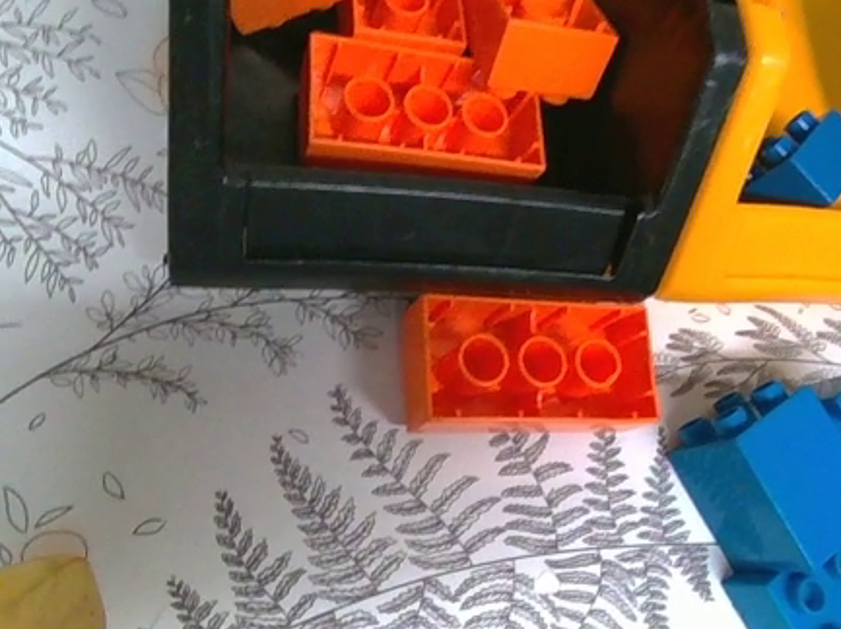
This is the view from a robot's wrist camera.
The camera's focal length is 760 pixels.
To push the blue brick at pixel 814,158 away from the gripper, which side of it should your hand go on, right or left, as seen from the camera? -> left
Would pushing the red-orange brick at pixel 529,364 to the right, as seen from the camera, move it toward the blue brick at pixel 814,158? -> yes
